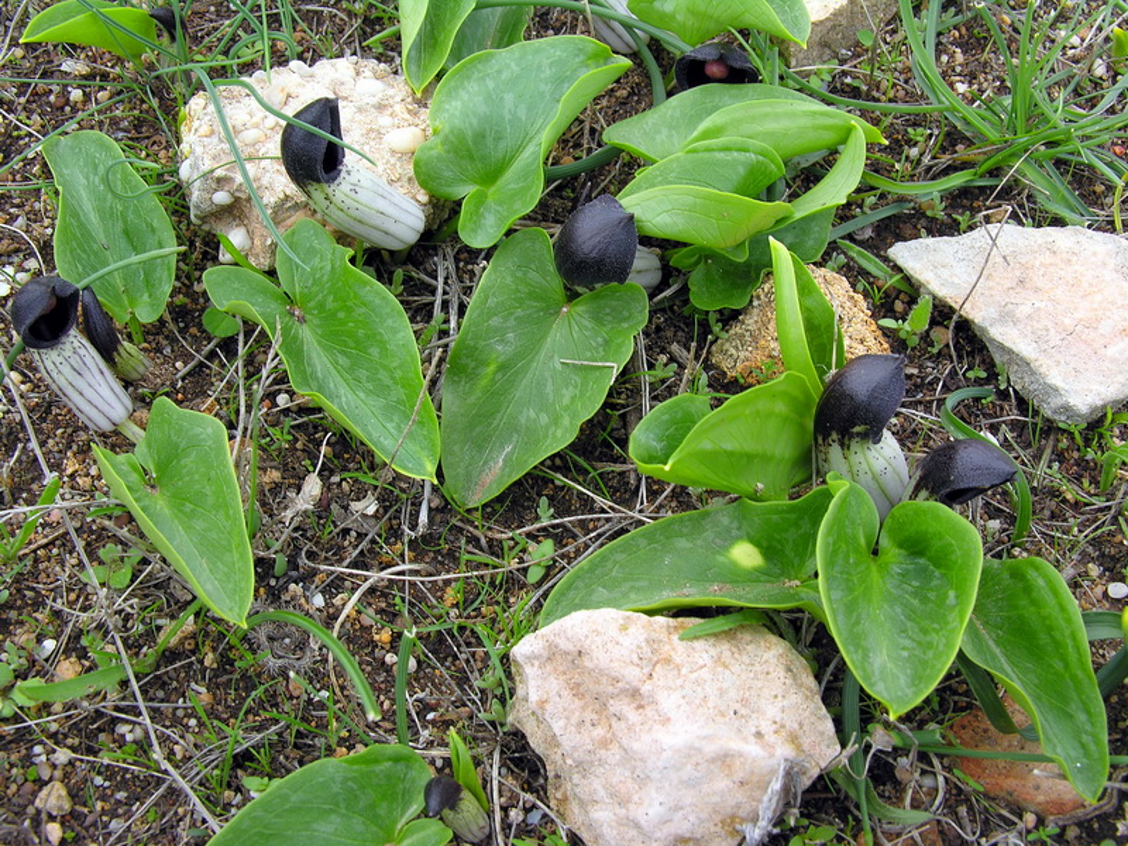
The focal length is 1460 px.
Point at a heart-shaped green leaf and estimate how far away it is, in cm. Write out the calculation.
Position in the image: (704, 561)
Edges: (552, 592), (814, 539)
Size in the image = sqrt((814 - 552)^2 + (592 - 539)^2) = 267 px
Actual size: about 7.0 cm
Depth = focal length * actual size / size in the image = 1460 * 7.0 / 267 = 38.3 cm
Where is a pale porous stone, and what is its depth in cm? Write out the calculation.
Position in the image: (261, 134)
Edges: (185, 185), (422, 100)
Size in the image = sqrt((422 - 185)^2 + (185 - 100)^2) = 252 px
Actual size: about 7.7 cm
Depth = focal length * actual size / size in the image = 1460 * 7.7 / 252 = 44.6 cm
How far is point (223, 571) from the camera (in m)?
0.366
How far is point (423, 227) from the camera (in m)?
0.442
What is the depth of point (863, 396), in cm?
36.6
